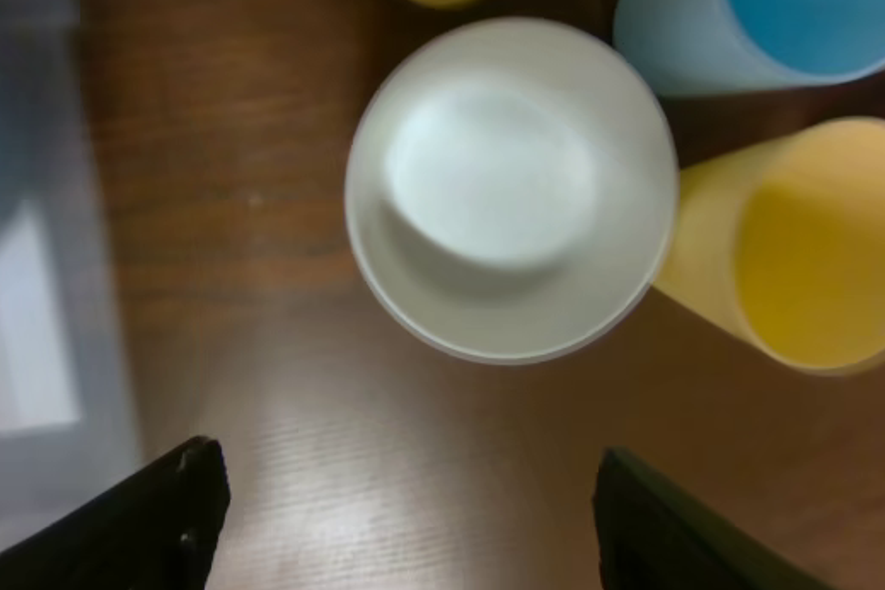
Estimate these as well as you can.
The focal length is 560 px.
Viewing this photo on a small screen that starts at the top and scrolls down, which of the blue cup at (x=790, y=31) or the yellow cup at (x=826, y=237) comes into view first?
The blue cup.
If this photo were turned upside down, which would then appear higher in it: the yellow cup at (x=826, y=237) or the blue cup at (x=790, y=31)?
The yellow cup.
